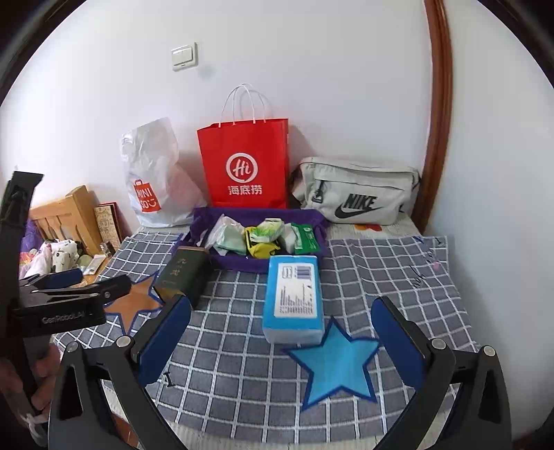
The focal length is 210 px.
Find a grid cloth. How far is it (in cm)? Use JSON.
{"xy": [237, 388], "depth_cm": 25.5}
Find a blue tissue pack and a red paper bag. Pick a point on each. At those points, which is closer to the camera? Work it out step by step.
Blue tissue pack: at (293, 308), depth ≈ 31.3 cm
Red paper bag: at (245, 155), depth ≈ 51.9 cm
Compare the depths: 31.3 < 51.9
Closer: blue tissue pack
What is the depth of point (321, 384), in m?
0.255
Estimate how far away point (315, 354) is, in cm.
29.8
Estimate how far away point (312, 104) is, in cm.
53.4
